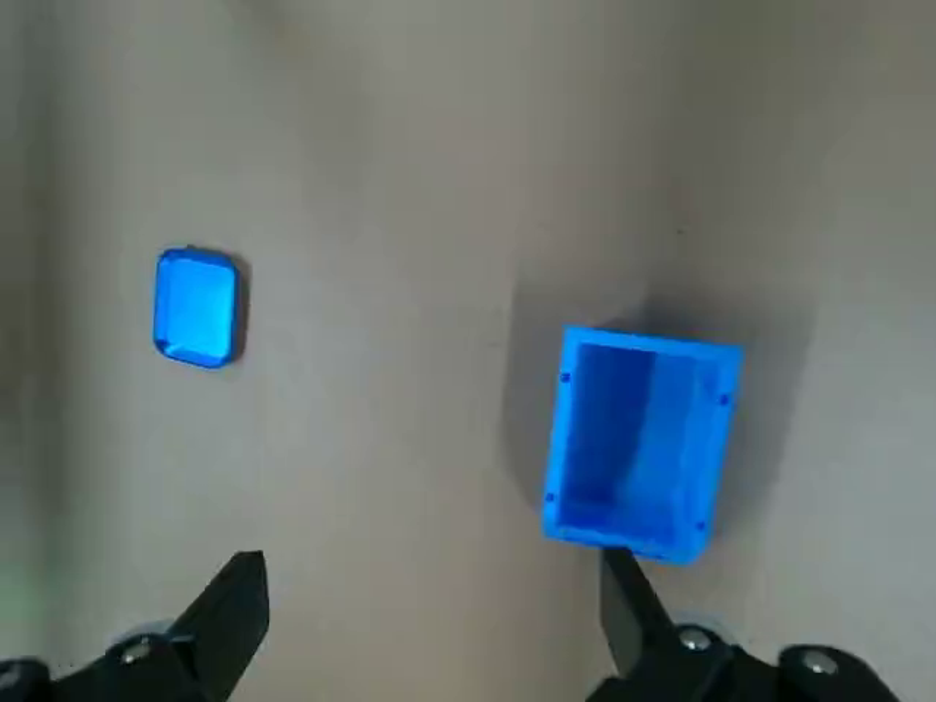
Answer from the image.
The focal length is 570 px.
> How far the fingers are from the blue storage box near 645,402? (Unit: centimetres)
Roughly 33.1 cm.
